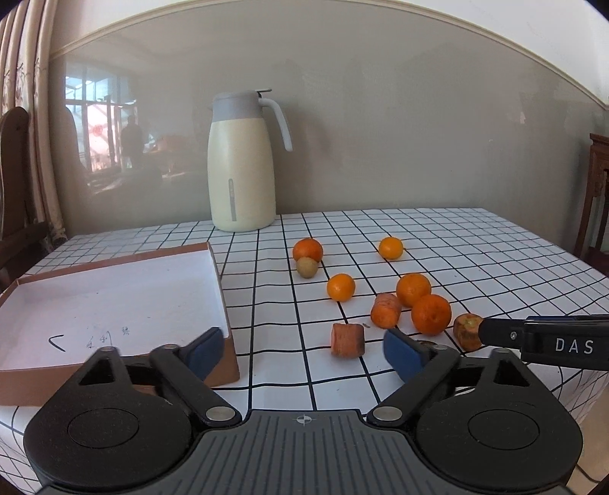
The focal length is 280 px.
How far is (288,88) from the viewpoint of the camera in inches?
21.70

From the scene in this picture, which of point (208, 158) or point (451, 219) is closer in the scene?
point (208, 158)

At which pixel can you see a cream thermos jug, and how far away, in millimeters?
(243,164), 485 millimeters

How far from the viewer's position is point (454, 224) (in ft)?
1.842

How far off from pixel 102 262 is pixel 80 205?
455 mm

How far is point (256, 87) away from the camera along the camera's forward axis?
543 millimetres

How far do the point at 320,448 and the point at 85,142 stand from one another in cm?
81.9

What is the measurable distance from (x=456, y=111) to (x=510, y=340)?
697 mm

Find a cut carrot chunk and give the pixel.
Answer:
(347, 340)

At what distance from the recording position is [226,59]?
1.655ft

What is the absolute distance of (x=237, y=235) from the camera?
1.714 feet

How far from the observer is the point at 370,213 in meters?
0.629

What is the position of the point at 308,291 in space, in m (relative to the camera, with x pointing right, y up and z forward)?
(0.005, -0.034, 0.337)

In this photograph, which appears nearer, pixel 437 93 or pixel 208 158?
pixel 208 158

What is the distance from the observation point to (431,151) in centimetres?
63.8

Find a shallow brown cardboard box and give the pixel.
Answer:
(225,305)

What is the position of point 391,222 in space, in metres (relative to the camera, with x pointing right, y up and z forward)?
(0.180, 0.083, 0.566)

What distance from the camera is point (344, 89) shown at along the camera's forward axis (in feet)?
1.843

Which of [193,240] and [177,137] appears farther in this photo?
[177,137]

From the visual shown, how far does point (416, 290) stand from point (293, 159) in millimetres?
450
